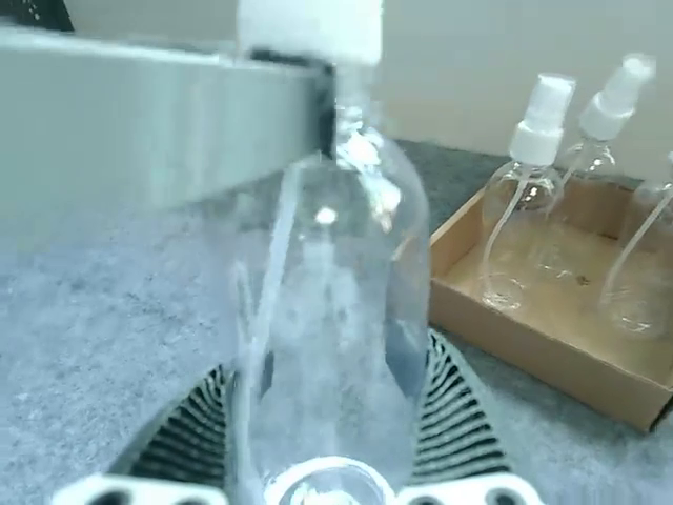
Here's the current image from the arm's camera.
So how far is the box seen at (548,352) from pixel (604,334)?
Roughly 6.9 cm.

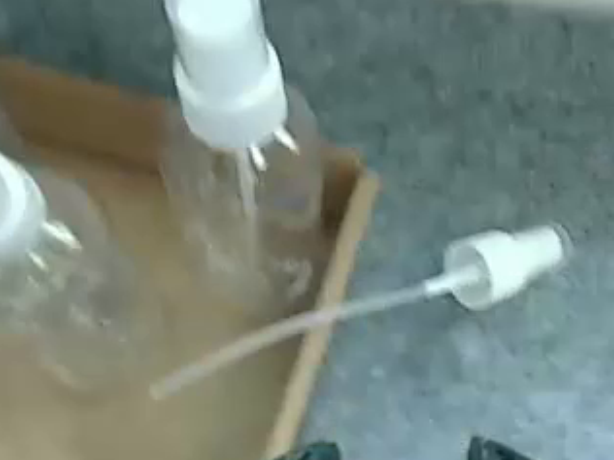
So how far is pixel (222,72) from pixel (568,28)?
Roughly 21.2 cm.

